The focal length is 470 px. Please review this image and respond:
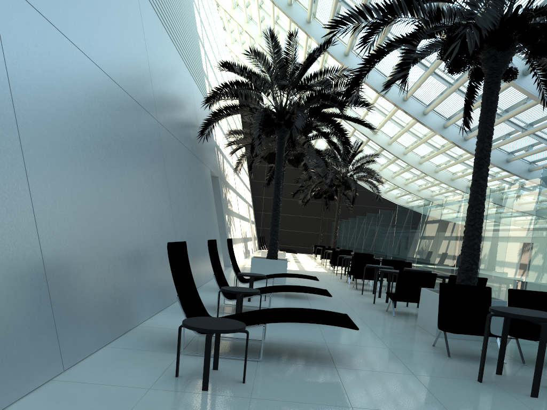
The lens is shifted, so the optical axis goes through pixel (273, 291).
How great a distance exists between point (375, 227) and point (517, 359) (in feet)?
50.5

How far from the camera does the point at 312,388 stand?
13.6 feet

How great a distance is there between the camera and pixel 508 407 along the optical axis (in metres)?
4.10

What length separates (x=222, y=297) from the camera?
923 centimetres

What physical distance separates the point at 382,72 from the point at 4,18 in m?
17.1

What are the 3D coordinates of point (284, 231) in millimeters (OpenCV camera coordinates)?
(884, -4860, 37583)

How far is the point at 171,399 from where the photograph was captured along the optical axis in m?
3.58

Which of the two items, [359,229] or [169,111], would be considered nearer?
[169,111]

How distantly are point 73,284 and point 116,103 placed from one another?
317 centimetres

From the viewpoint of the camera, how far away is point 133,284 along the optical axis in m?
6.09

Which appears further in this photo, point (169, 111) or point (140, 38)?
point (169, 111)

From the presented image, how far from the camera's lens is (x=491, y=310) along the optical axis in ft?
15.7

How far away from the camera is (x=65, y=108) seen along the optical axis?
4.71 meters

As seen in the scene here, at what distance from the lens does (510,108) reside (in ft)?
49.6

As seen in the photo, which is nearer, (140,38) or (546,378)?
(546,378)

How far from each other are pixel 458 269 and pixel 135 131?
5.51 meters

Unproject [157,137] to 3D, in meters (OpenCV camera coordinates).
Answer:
(-2.10, -2.79, 8.44)

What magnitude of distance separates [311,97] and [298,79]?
2.09 feet

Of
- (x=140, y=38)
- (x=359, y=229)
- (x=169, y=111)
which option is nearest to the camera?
(x=140, y=38)

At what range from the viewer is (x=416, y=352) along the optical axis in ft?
19.5

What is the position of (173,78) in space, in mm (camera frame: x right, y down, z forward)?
(-2290, -4883, 10650)

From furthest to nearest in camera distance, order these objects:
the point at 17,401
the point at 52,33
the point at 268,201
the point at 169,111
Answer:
the point at 268,201
the point at 169,111
the point at 52,33
the point at 17,401

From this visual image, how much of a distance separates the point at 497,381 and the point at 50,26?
19.0ft
